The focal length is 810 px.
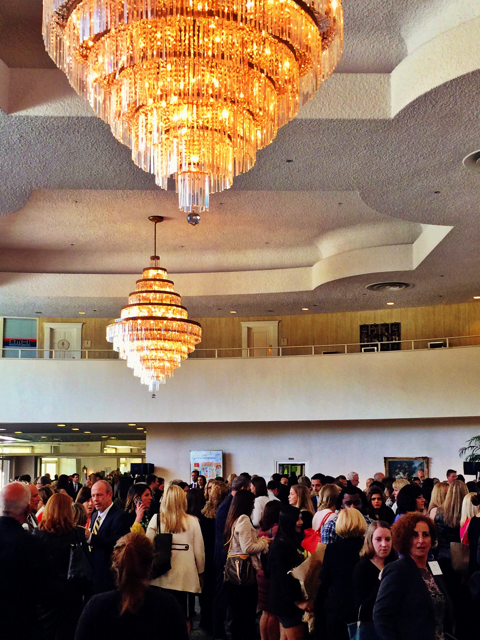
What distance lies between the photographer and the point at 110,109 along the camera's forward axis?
507 centimetres

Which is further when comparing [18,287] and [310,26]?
[18,287]

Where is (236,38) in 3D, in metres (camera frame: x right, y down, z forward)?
(-0.02, -1.57, 4.67)

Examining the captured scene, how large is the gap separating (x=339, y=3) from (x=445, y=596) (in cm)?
366

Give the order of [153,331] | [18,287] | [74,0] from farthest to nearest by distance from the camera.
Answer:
[18,287] > [153,331] > [74,0]

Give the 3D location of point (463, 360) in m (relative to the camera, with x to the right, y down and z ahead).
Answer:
(5.24, 0.96, 18.90)

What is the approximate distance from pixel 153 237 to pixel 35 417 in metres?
6.60

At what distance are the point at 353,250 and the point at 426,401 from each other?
4.97 metres

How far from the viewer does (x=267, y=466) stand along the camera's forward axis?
2171 centimetres

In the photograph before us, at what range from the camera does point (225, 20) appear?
457cm

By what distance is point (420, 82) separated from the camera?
781cm

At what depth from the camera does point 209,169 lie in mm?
5293

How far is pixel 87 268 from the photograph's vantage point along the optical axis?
59.5 ft

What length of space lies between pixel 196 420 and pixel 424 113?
13.4 m

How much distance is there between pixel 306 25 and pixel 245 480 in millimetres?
5647

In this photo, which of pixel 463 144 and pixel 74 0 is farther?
pixel 463 144

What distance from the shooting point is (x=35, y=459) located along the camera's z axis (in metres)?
34.6

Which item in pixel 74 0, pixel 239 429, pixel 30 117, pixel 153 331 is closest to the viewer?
pixel 74 0

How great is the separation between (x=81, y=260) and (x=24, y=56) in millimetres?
9591

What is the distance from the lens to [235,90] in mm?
4882

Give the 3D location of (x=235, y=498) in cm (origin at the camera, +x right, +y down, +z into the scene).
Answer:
(-4, 175, 783)

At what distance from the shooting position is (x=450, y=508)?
8.74m

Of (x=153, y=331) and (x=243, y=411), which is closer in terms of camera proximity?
(x=153, y=331)
